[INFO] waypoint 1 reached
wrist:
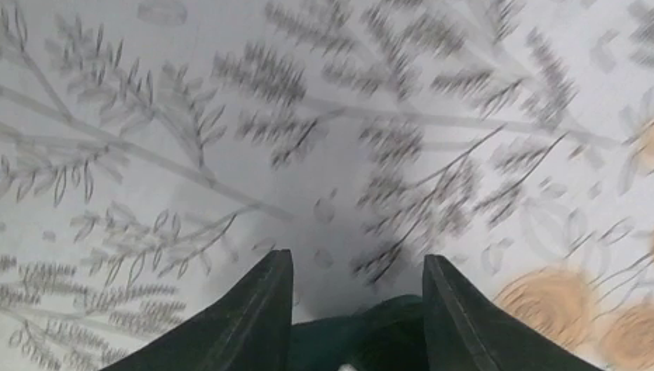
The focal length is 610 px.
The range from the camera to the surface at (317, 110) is 16.8 centimeters.
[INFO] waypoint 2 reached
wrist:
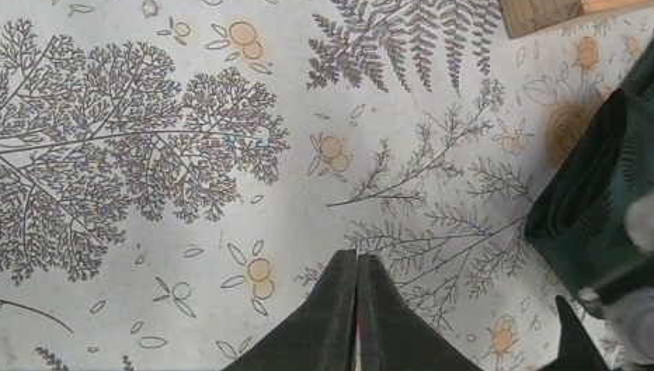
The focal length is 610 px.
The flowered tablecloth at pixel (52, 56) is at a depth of 21.7 centimeters.
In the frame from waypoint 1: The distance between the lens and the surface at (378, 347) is 18.2 centimeters.
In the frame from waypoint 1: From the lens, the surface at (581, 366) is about 8.0 centimeters away.
